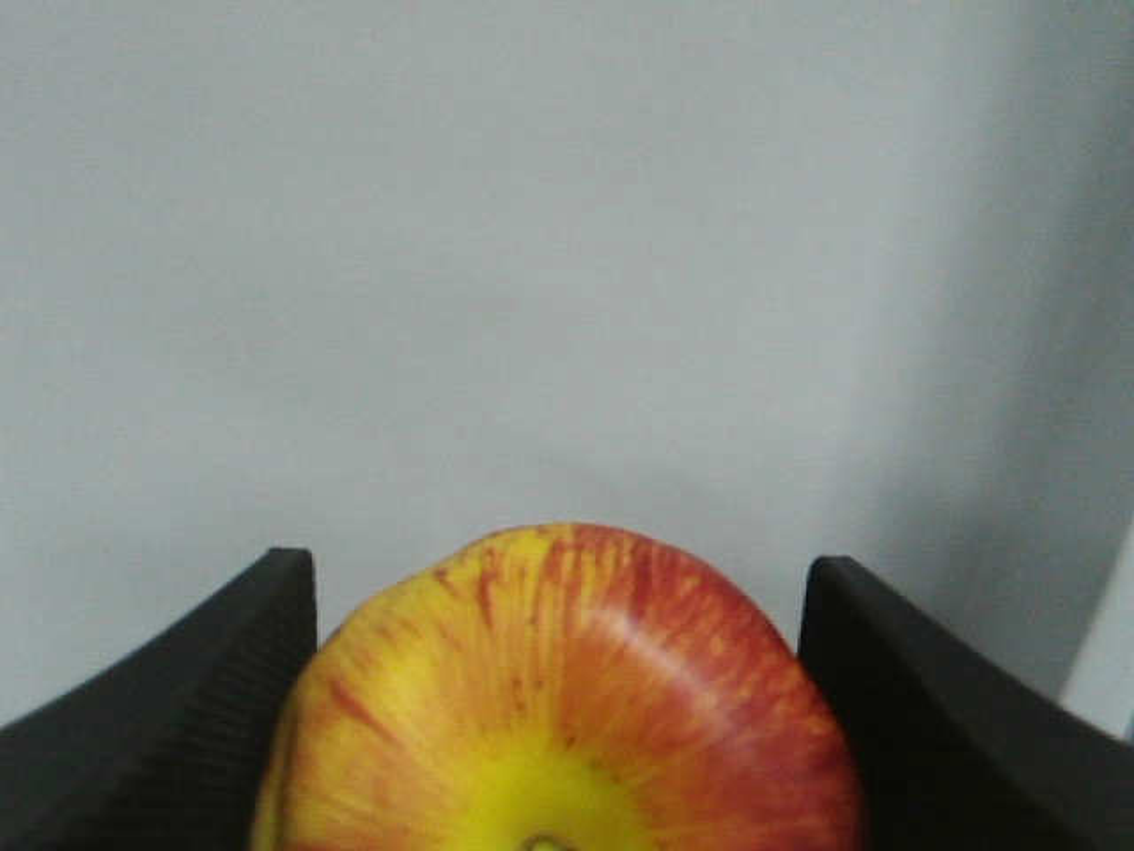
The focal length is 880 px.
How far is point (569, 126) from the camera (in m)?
0.188
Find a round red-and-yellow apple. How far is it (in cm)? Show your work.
Position in the image: (569, 687)
Edges: (296, 687), (814, 687)
Apparent size = 814 - 296 = 518 px
Physical size ~ 5.5 cm
Depth = focal length * physical size / apparent size = 880 * 5.5 / 518 = 9.3 cm
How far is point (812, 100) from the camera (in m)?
0.183
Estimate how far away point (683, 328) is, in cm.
19.7
